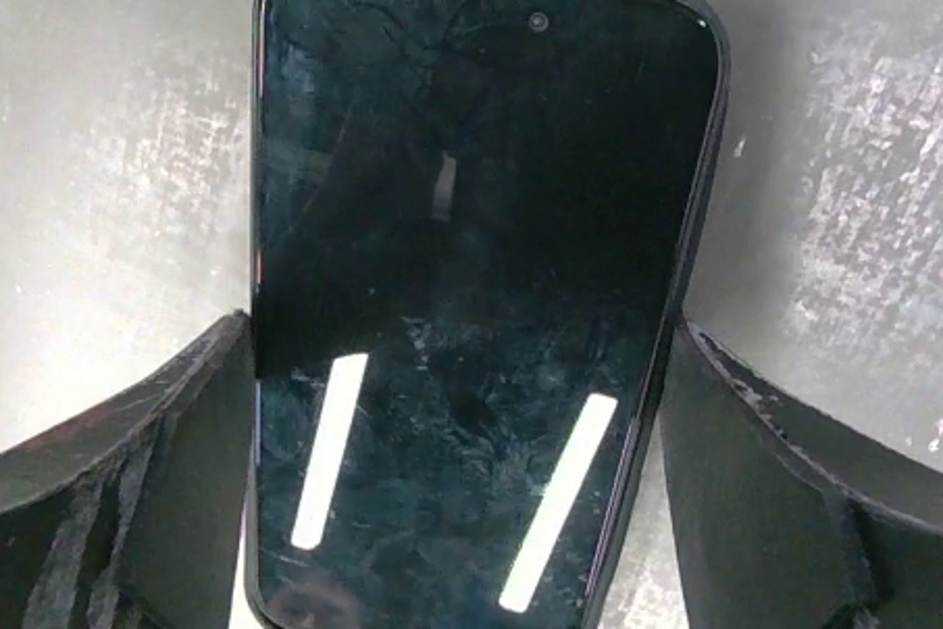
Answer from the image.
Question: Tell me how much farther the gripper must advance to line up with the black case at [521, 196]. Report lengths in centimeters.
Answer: 0.6 centimetres.

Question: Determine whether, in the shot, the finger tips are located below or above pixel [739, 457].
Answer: Above.

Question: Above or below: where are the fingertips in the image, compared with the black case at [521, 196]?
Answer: Below.

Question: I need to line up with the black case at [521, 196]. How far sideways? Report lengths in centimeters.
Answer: 0.9 centimetres right.

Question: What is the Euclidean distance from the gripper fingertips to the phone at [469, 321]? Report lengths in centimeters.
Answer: 1.2 centimetres.

